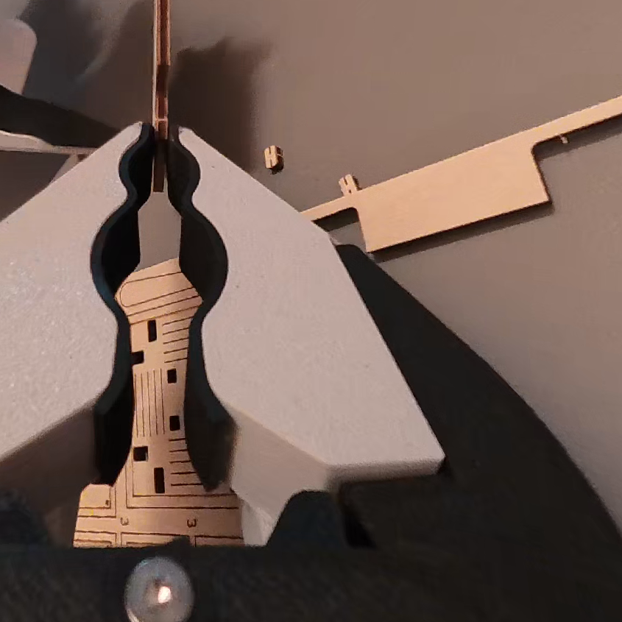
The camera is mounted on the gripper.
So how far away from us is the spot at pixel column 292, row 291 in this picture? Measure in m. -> It's 0.089 meters away.
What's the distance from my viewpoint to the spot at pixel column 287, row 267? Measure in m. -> The spot at pixel column 287, row 267 sits about 0.092 meters away.
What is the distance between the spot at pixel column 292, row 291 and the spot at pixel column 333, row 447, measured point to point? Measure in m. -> Roughly 0.024 meters in a straight line.
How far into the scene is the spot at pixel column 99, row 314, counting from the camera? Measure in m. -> Estimated at 0.078 meters.
